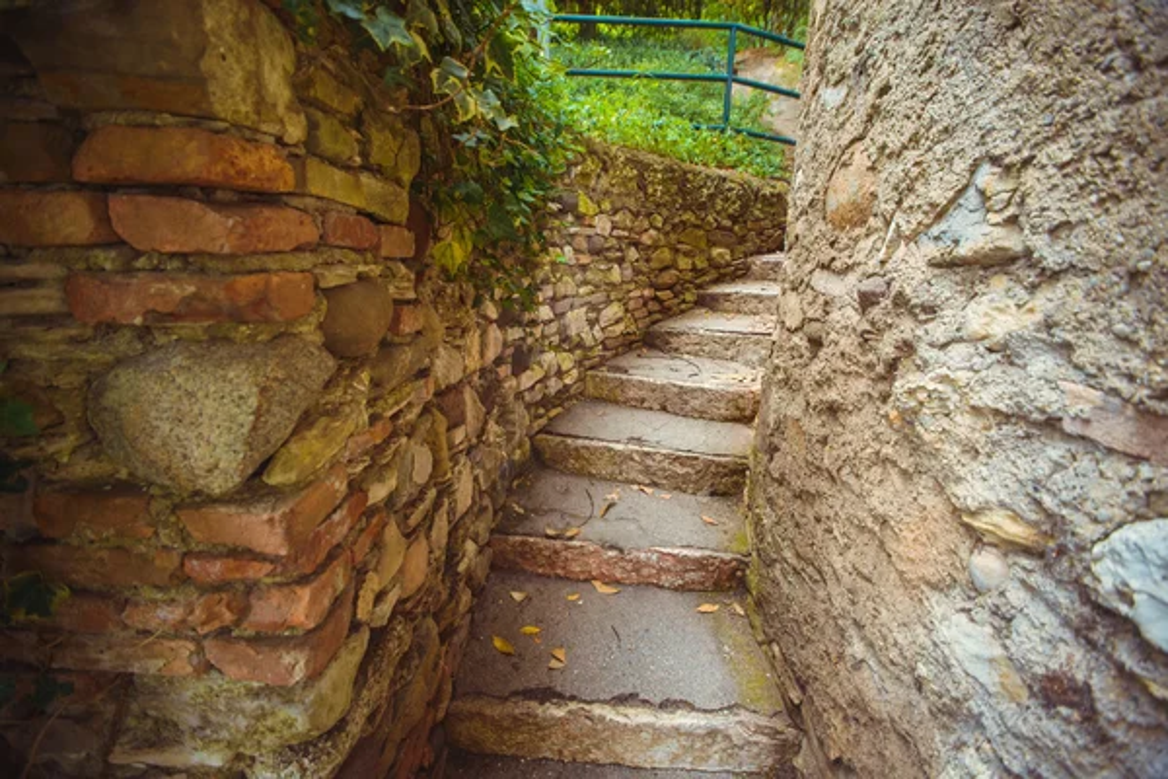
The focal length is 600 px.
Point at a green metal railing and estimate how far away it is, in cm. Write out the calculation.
Position in the image: (684, 76)
Edges: (551, 18), (799, 96)
Span in the image = sqrt((799 - 551)^2 + (96 - 18)^2) = 260 px
Real span: about 194.2 cm
Distance = focal length * real span / span in the image = 600 * 194.2 / 260 = 448.2 cm
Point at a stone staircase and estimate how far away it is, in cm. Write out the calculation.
Position in the image: (633, 575)
Edges: (575, 778), (754, 259)
Span in the image = sqrt((754 - 575)^2 + (778 - 259)^2) = 549 px
Real span: about 213.1 cm
Distance = focal length * real span / span in the image = 600 * 213.1 / 549 = 232.9 cm
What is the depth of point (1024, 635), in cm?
110.0
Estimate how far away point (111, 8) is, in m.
1.00
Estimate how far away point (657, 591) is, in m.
2.34
